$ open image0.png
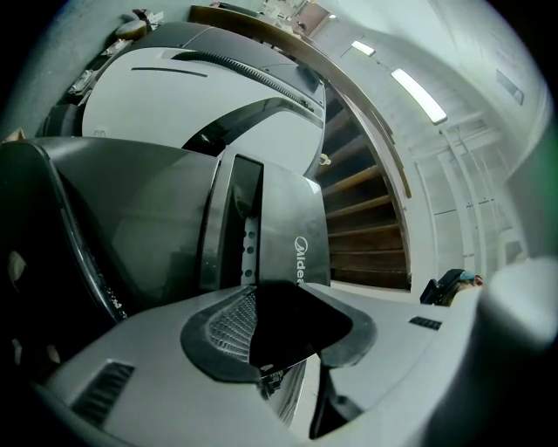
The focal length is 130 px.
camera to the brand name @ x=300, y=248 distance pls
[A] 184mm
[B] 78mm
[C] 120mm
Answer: C
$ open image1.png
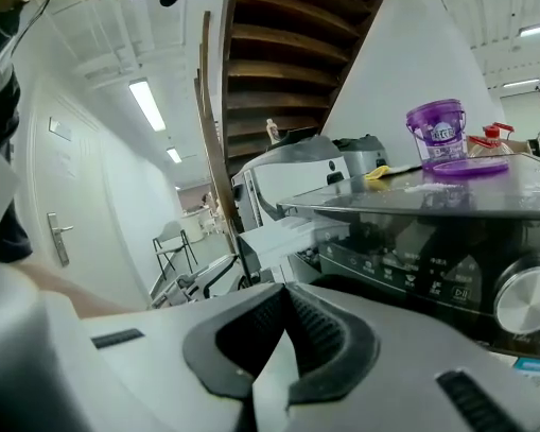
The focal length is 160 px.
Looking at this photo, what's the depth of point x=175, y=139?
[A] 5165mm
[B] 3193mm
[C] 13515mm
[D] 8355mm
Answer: B
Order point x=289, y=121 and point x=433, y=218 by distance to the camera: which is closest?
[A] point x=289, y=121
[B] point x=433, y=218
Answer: B
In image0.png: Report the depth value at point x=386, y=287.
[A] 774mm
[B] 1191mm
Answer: B
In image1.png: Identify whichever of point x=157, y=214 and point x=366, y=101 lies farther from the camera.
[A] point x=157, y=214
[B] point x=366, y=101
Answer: A
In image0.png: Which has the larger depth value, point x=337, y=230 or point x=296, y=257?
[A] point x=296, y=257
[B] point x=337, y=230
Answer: B
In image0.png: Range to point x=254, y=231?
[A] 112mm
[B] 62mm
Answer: A
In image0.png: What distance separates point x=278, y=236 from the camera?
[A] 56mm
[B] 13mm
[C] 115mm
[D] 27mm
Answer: C
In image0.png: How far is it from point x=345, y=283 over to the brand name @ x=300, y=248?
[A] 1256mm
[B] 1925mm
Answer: B
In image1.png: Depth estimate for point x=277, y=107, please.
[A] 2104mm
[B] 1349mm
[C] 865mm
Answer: B
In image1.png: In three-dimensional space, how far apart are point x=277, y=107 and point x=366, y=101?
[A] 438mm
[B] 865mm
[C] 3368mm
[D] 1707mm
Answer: B
